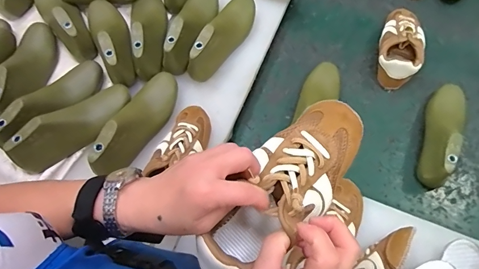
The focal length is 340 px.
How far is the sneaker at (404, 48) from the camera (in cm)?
76.1
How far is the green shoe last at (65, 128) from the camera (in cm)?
61.1
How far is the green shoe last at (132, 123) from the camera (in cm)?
61.4
